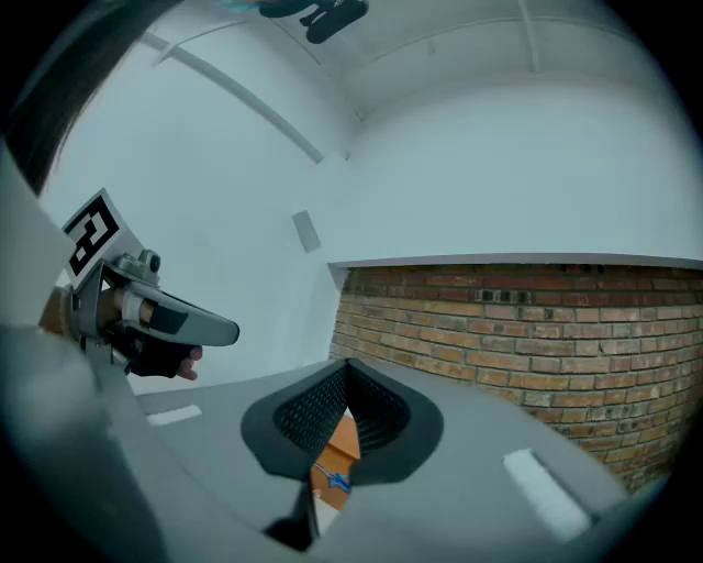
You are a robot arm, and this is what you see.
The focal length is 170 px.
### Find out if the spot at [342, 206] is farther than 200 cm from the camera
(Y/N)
N

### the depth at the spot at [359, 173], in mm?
~1014 mm

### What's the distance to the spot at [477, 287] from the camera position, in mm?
~560 mm

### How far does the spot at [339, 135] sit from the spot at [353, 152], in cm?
~17.4 cm

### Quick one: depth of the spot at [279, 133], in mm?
~806 mm

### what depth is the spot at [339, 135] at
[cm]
~109.6 cm

